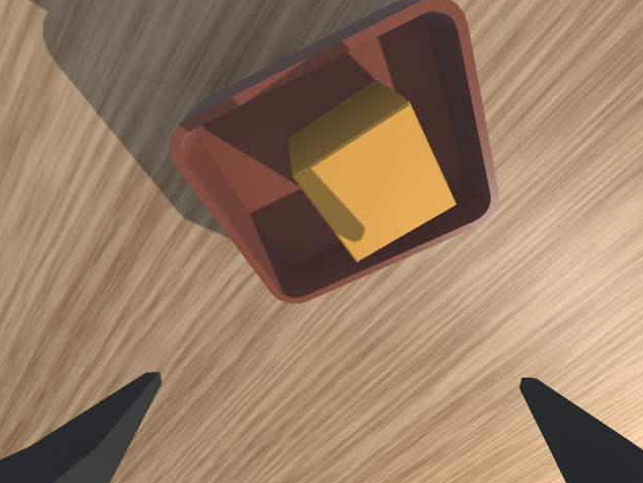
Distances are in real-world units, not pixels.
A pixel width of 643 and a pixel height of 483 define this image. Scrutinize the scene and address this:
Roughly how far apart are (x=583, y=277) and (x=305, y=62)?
189mm

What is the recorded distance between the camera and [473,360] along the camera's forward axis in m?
0.217

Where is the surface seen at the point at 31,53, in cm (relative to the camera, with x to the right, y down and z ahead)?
(-8.6, -5.6, 10.8)

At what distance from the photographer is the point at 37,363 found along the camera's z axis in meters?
0.175

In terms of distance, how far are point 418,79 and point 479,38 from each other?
25 millimetres

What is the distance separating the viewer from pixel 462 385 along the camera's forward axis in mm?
230

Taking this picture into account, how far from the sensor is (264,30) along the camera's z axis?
0.110m

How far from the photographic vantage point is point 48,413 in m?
0.196

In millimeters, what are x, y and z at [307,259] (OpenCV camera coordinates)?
(-6, 8, 156)

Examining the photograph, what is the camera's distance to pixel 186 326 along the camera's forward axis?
17.4cm

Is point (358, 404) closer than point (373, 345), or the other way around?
point (373, 345)

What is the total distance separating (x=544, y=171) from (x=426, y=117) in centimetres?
6.4

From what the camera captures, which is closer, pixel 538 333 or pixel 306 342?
pixel 306 342

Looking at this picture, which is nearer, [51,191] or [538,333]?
[51,191]

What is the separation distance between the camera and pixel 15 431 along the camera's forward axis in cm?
20.0

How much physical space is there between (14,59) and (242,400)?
184 mm

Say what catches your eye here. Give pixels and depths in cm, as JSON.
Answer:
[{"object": "tray", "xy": [261, 130], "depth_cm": 12.4}, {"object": "cube", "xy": [369, 170], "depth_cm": 9.7}]

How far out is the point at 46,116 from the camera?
118mm
